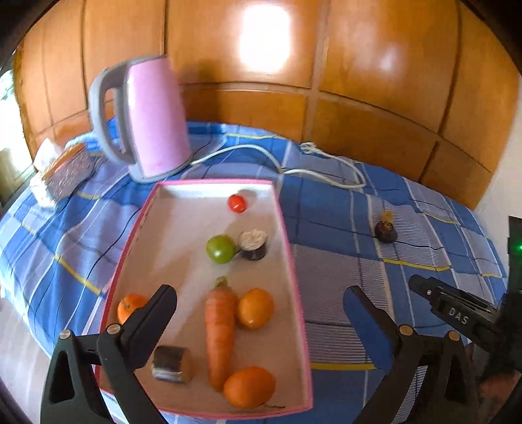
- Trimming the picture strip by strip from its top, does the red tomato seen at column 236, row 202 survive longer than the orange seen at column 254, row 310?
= no
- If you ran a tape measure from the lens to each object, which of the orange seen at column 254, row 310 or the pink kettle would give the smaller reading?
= the orange
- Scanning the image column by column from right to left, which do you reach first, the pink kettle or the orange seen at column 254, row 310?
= the orange
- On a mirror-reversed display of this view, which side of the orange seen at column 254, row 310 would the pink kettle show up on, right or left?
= right
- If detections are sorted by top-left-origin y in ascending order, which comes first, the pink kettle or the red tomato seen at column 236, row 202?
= the pink kettle
